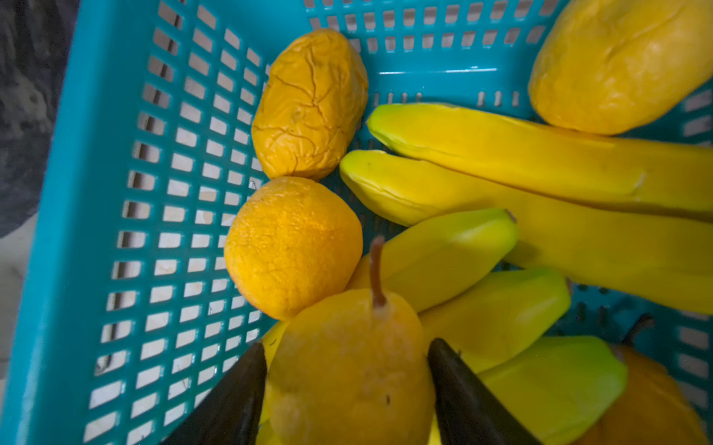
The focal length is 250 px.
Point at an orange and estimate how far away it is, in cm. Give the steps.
Position in the image: (293, 243)
Opposite edges: (248, 300), (337, 196)
Apparent size = √((337 - 248)² + (300 - 196)²) = 137 px
Real size ≈ 5.7 cm
Distance from the camera = focal length × real size / apparent size = 250 × 5.7 / 137 = 10.4 cm
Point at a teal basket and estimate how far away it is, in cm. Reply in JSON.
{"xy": [137, 323], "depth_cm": 9.9}
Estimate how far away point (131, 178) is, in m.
0.095
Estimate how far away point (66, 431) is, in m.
0.083
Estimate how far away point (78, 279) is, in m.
0.083
